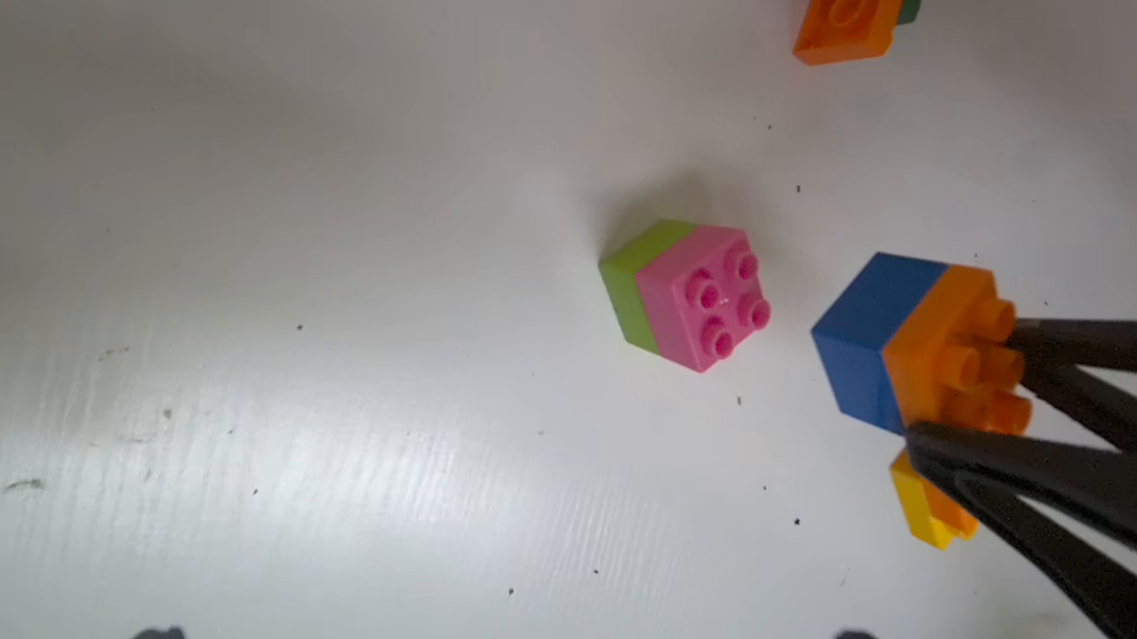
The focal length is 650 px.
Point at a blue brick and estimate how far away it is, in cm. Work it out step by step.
Position in the image: (880, 297)
Edges: (848, 414), (891, 255)
Size in the image = √((891 − 848)² + (414 − 255)²) = 165 px
Actual size ≈ 4.7 cm
Depth = focal length × actual size ÷ size in the image = 650 × 4.7 ÷ 165 = 18.5 cm
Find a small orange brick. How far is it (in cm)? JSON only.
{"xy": [854, 7], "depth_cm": 23.1}
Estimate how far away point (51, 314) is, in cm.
15.3
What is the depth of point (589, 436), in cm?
23.1
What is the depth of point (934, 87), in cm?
28.4
